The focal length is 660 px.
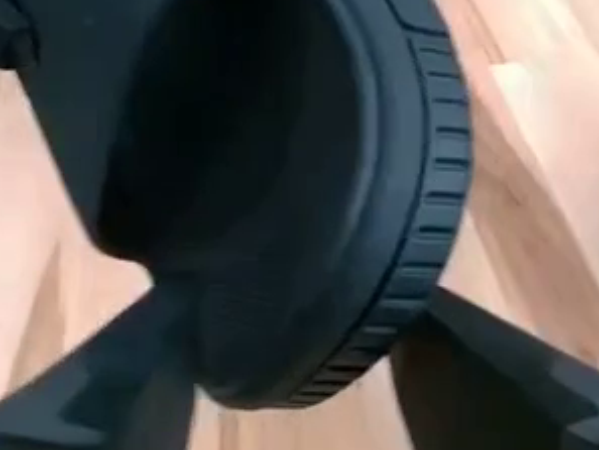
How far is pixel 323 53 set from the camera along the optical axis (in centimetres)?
9.2

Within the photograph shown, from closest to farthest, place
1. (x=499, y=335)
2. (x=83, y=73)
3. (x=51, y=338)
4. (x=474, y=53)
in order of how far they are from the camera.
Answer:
(x=499, y=335), (x=83, y=73), (x=51, y=338), (x=474, y=53)

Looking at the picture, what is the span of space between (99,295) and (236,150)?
27.8 cm

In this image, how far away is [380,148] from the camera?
8.5cm

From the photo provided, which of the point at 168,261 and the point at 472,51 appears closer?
the point at 168,261

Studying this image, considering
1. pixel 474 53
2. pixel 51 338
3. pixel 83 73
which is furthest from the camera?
pixel 474 53

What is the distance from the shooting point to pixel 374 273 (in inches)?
3.42

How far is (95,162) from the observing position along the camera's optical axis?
0.11 meters

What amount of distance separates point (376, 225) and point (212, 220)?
38 mm

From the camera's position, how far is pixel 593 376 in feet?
0.24

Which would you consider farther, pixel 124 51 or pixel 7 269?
pixel 7 269

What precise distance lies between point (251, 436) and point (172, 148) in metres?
0.22

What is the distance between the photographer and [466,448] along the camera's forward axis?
0.08m

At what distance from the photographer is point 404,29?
0.09 meters

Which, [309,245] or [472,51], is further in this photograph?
[472,51]

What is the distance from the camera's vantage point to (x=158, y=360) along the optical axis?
73 millimetres

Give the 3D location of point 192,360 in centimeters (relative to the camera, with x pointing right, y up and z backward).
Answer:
(-1.6, -1.9, -9.4)

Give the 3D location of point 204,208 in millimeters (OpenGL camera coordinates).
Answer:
(-17, 3, -115)

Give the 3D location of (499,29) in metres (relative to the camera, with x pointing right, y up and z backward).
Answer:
(0.132, 0.131, -0.440)

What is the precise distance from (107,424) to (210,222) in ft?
0.19

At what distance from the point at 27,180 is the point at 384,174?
39.8 centimetres

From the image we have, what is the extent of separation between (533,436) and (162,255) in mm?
75

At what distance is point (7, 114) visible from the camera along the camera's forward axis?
47.6 centimetres
